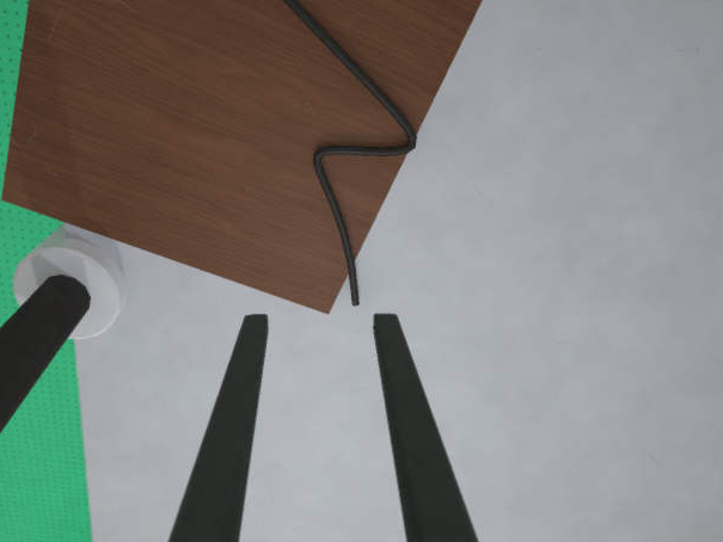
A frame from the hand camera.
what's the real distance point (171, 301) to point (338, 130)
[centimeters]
I'd say 21.1 centimeters.
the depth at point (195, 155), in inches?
It's 16.0 inches away.
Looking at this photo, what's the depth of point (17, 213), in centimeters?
It's about 104.4 centimeters away.
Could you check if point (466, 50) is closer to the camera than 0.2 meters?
No.
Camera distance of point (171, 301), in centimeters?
Around 46.4 centimeters.
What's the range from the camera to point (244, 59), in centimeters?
Approximately 37.9 centimeters.
